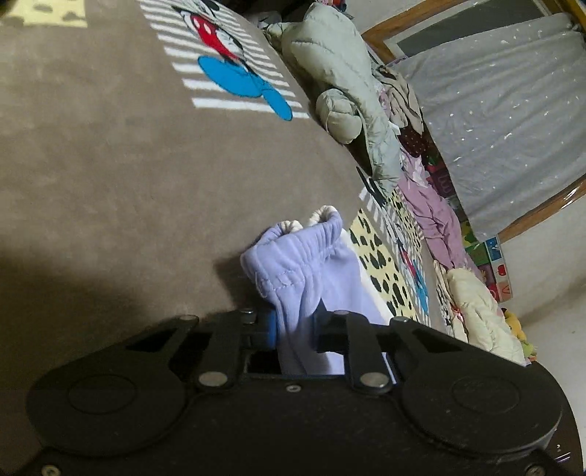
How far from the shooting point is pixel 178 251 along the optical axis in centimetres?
13.1

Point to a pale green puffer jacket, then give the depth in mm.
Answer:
(340, 84), 461 mm

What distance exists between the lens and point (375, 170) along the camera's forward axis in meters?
0.62

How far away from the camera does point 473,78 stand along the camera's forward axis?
42.32 inches

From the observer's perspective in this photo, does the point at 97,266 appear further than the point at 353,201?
No

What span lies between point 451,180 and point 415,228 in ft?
2.13

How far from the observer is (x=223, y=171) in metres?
0.19

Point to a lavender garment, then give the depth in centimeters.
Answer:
(296,264), 14.3 centimeters

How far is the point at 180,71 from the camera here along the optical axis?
0.19 metres

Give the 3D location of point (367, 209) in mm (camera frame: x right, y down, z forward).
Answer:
(128, -45, 463)

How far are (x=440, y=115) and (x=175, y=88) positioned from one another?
58.32 inches

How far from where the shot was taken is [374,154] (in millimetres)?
589

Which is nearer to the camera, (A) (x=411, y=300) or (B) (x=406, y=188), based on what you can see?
(A) (x=411, y=300)

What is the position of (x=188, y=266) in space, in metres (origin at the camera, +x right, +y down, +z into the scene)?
(-0.054, 0.016, 0.132)

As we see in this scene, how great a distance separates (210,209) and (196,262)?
0.04 metres

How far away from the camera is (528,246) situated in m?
1.30

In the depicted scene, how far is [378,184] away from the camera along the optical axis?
66.9cm

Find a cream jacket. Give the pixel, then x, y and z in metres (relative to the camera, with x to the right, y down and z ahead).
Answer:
(479, 311), at (0.747, 0.308, 0.886)

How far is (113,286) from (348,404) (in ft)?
0.32

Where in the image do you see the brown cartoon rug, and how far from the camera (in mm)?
[110, 165], 112 mm

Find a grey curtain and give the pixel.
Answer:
[505,110]
